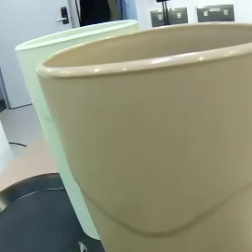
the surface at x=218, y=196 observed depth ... 3.7 inches
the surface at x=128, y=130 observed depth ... 3.3 inches
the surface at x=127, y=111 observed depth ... 3.2 inches
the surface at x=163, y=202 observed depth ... 3.7 inches
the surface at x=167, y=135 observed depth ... 3.3 inches
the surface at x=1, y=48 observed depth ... 158.3 inches
